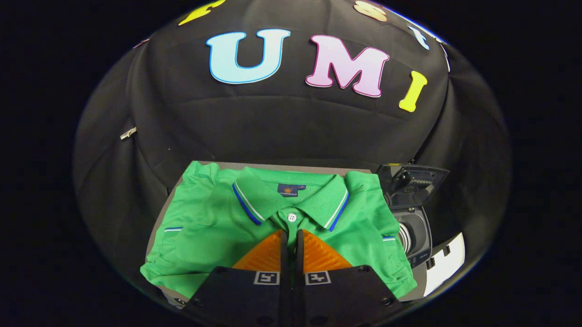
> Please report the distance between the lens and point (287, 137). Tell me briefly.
I'd say 74.5 cm.
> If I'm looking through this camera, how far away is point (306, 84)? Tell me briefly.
Maybe 55.2 cm.
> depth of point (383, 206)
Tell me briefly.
That's 19.8 cm.
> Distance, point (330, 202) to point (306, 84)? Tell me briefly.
Estimated: 57.2 cm.
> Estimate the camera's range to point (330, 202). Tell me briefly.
About 18.6 cm from the camera.
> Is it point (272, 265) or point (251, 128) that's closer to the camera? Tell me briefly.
Should be point (272, 265).
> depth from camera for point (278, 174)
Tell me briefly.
It's about 23.5 cm away.
